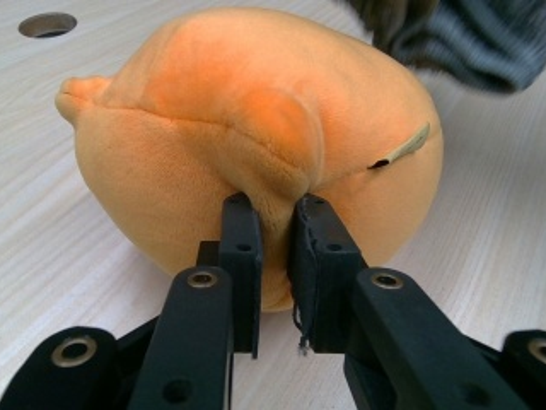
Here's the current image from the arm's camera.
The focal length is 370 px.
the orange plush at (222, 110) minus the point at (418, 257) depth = -0.104 meters.
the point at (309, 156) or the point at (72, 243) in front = The point at (309, 156).
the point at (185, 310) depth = 0.062 meters.
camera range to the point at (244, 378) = 0.150 meters.
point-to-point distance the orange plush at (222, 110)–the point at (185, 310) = 0.053 meters.
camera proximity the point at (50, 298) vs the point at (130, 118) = The point at (130, 118).
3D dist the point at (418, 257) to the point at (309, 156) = 0.129 meters.
